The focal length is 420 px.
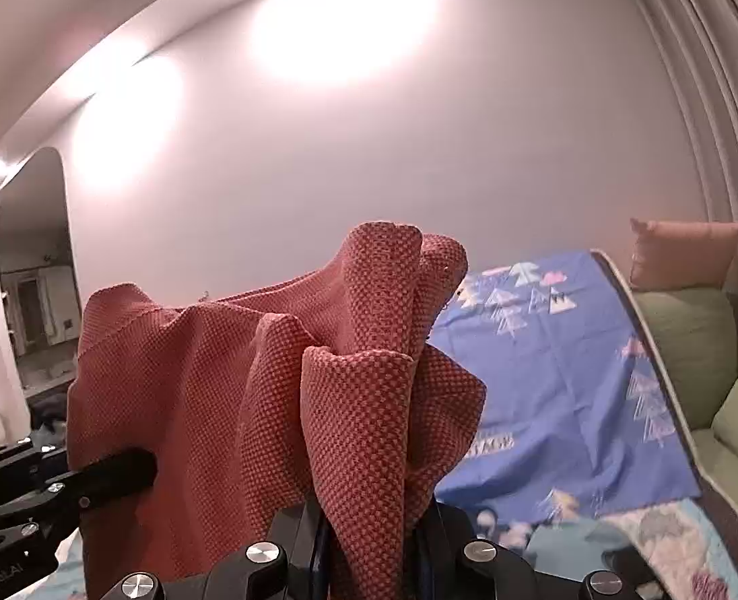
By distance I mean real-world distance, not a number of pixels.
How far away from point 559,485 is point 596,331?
1.511ft

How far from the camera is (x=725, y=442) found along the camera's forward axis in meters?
0.749

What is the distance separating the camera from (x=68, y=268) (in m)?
3.318

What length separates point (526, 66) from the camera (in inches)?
48.24

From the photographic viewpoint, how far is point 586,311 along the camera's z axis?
1064 mm

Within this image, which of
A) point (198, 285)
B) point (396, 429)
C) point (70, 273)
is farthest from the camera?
point (70, 273)

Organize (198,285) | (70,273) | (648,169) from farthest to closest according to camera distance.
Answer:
(70,273) > (198,285) > (648,169)

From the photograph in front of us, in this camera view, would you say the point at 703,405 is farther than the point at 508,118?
No

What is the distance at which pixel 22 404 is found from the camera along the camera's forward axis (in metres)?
2.159

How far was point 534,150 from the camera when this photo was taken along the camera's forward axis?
1.249 metres

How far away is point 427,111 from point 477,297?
0.664 metres

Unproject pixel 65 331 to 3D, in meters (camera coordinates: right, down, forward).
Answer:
(-3.000, 0.181, 3.331)

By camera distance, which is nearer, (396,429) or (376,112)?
(396,429)

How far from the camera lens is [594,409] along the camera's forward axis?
867 mm

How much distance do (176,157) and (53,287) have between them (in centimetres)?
278.8

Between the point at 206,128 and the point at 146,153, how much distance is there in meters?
0.340

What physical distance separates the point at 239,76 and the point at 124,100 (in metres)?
0.687

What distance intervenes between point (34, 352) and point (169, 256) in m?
2.579

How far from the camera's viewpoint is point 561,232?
1.249 metres

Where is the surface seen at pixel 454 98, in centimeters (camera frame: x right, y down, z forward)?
(28.8, -70.5, 130.1)

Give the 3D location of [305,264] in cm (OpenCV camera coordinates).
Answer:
(-22.3, -12.6, 146.1)

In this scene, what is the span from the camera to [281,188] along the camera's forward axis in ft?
4.815

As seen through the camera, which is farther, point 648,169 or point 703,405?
point 648,169
